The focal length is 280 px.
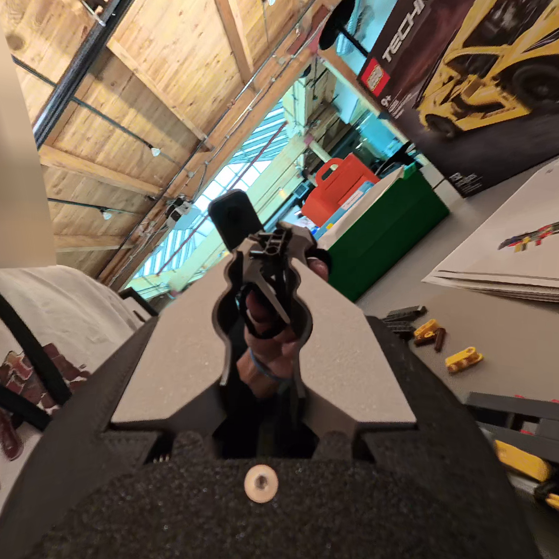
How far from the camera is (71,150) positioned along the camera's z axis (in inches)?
124.86

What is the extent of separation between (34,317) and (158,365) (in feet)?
0.91

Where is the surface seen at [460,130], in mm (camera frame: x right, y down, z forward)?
(244, -201, 406)

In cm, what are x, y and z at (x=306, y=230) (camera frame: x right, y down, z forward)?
(1.7, -3.3, 19.7)

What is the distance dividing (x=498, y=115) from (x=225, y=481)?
0.47 metres

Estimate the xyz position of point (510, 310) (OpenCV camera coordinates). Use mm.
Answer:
(169, 24, 217)

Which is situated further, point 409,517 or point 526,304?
point 526,304

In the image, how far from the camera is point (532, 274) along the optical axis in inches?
8.28

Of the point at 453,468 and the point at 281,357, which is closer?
the point at 453,468

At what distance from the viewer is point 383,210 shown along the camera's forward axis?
1.577 feet

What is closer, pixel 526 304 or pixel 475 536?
pixel 475 536

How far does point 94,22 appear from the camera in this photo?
2137mm

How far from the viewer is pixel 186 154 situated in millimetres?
4903

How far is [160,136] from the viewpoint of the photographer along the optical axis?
4.15m

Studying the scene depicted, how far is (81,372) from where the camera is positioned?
0.830 feet

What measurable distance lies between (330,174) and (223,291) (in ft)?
4.67

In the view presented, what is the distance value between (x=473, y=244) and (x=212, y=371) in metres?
0.36

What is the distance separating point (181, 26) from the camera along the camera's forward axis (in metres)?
3.16

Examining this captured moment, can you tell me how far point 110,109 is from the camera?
319.6 centimetres

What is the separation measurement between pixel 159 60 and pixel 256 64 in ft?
6.36

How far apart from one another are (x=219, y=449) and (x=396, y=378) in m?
0.29
